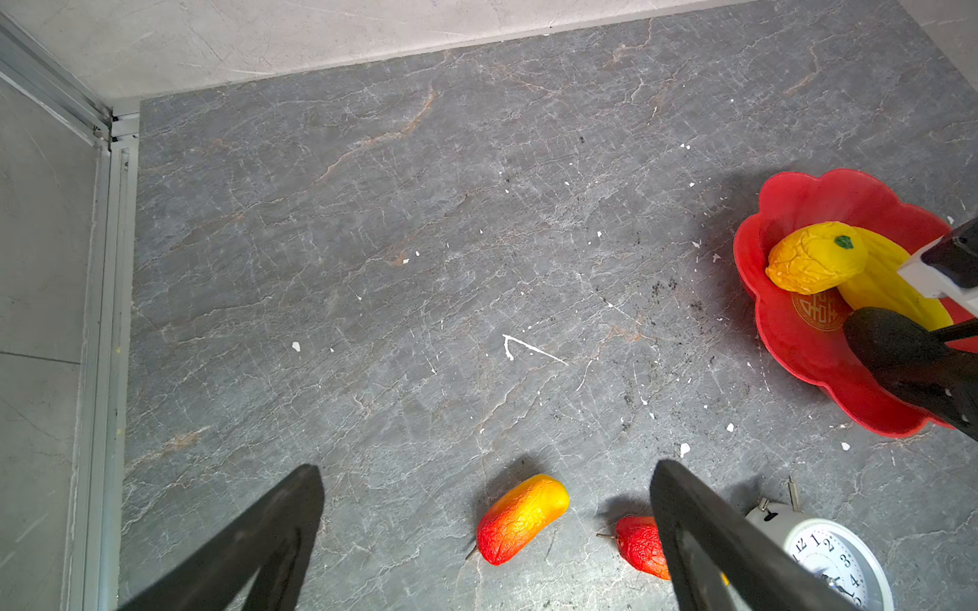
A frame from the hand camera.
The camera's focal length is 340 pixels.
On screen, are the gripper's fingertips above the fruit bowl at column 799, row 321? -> No.
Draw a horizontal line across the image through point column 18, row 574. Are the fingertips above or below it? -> In the image, the fingertips are above point column 18, row 574.
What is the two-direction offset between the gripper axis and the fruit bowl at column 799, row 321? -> Move the gripper 33 cm right and 10 cm down.
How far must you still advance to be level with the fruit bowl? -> Around 24 cm to go.
